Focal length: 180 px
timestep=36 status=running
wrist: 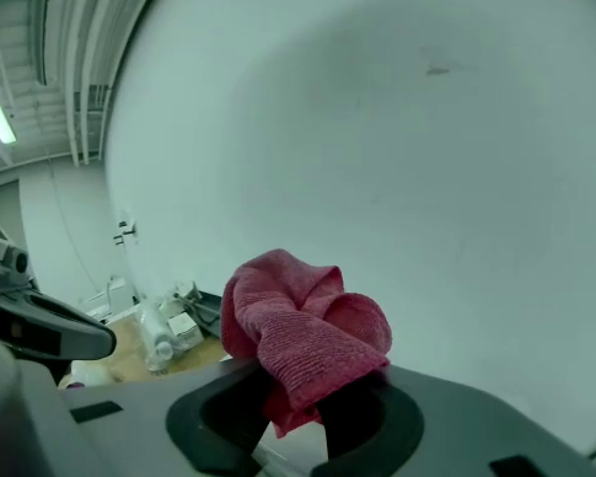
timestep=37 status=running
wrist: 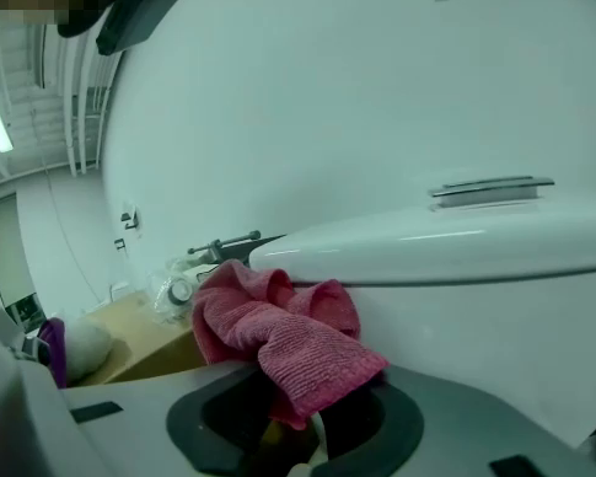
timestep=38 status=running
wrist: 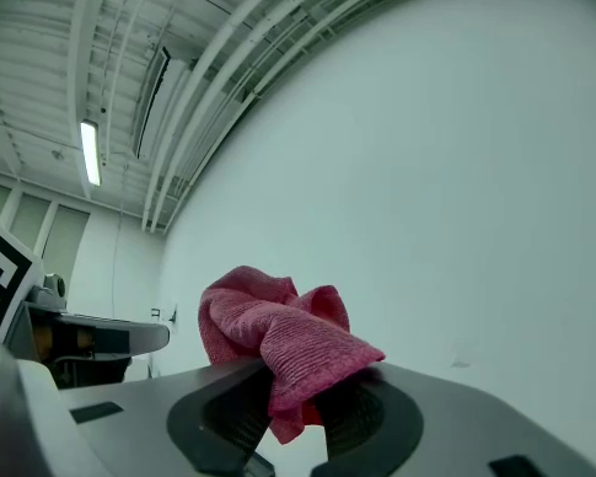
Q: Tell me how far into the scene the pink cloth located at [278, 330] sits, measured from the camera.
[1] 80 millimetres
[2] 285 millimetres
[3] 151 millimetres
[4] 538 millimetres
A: [1]
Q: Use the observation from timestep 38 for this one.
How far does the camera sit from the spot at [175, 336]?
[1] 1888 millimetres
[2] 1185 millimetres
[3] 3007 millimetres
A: [2]
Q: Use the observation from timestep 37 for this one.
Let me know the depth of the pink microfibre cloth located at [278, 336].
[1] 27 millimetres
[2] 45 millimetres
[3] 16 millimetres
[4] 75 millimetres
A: [4]
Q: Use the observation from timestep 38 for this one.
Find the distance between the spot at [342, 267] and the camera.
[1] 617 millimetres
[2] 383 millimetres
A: [2]
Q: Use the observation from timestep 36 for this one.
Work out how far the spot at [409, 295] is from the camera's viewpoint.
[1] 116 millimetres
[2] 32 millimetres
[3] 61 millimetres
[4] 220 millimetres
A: [4]
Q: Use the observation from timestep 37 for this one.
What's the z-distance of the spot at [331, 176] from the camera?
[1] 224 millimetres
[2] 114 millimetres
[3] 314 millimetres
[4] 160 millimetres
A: [3]
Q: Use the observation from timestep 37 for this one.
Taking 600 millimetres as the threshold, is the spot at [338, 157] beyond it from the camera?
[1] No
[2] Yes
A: [1]
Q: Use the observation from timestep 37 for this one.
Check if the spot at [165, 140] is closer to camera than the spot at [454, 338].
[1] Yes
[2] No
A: [2]
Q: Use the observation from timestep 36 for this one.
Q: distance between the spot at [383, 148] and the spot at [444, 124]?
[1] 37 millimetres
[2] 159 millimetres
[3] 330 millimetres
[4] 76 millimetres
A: [4]
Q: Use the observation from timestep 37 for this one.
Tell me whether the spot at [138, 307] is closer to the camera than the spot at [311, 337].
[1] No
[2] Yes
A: [1]
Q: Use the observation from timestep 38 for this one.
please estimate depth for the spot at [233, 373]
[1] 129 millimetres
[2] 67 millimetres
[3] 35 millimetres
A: [2]
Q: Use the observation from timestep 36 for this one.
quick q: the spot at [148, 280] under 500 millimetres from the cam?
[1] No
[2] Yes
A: [1]
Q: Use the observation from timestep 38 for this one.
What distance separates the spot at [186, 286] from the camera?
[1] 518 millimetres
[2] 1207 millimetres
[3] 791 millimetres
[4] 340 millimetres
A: [2]
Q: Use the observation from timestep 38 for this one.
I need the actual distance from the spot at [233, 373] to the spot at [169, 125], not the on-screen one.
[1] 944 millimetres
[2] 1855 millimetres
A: [2]
